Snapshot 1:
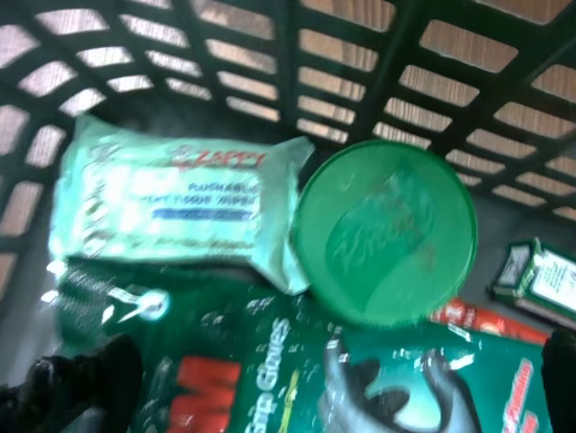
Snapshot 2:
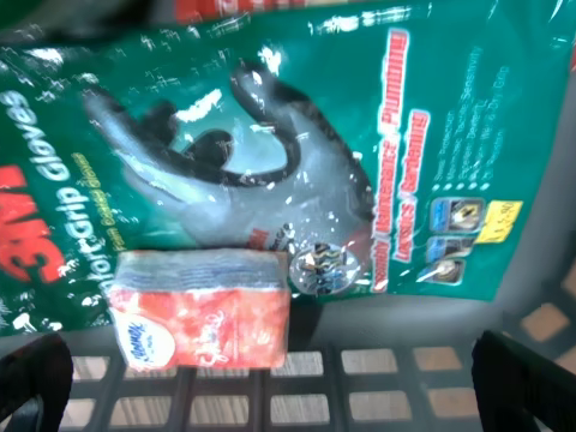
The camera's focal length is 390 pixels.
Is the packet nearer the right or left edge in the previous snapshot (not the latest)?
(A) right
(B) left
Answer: (B)
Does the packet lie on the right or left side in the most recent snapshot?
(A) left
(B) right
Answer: (A)
